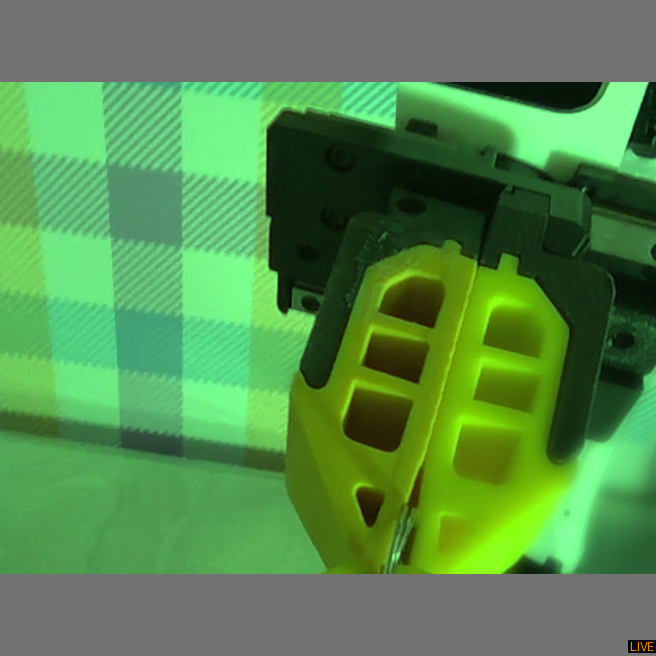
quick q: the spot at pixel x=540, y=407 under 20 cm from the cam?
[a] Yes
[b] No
[a]

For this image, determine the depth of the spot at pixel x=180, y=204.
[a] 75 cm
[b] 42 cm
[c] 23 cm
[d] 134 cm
[a]

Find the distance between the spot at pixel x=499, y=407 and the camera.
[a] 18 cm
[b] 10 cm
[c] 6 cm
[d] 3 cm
[b]

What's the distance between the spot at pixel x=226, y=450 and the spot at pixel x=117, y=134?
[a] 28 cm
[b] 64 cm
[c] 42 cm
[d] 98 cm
[c]

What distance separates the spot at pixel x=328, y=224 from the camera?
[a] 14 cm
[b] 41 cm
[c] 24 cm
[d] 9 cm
[a]

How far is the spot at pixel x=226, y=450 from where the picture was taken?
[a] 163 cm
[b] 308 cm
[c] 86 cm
[c]

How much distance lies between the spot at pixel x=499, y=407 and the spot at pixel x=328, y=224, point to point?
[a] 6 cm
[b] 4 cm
[a]

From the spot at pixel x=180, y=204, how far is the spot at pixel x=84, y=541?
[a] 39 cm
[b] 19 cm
[a]

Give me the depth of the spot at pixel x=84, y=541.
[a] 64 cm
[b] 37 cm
[a]

